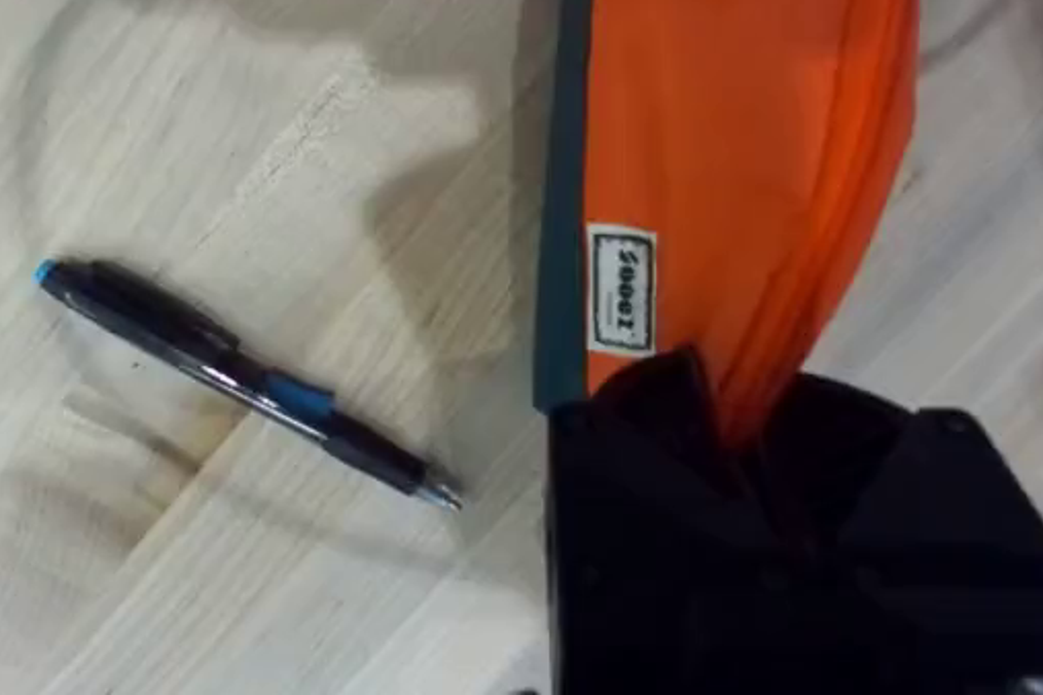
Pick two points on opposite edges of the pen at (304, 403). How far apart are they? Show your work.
Real size ≈ 14.5 cm
Endpoints: (44, 259), (458, 489)
Size in the image = sqrt((458 - 44)^2 + (489 - 259)^2) = 474 px
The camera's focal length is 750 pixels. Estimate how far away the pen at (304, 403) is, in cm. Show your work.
Distance = focal length * real size / size in the image = 750 * 14.5 / 474 = 22.9 cm
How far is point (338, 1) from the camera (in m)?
0.21
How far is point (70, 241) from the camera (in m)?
0.22
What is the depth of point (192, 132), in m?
0.22
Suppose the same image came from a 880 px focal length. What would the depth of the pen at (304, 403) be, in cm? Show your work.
Distance = focal length * real size / size in the image = 880 * 14.5 / 474 = 26.9 cm
